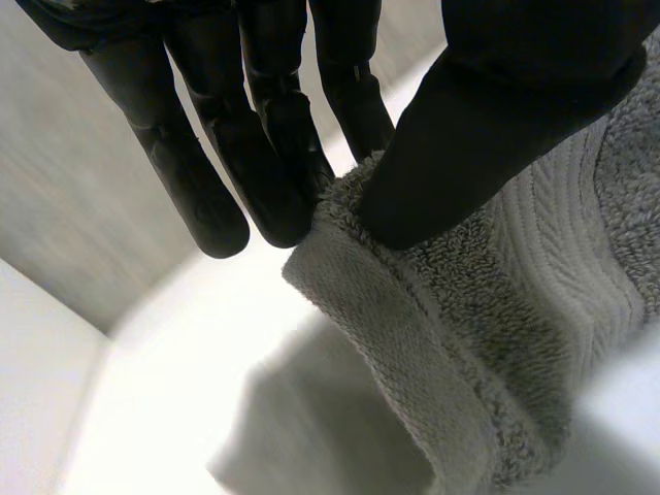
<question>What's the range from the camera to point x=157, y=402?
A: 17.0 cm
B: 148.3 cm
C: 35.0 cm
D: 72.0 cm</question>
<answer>C: 35.0 cm</answer>
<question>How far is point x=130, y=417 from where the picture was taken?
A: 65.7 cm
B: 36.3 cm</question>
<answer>B: 36.3 cm</answer>
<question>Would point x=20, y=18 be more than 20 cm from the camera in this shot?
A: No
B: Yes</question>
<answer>B: Yes</answer>
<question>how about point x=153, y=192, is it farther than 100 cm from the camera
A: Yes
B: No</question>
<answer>B: No</answer>
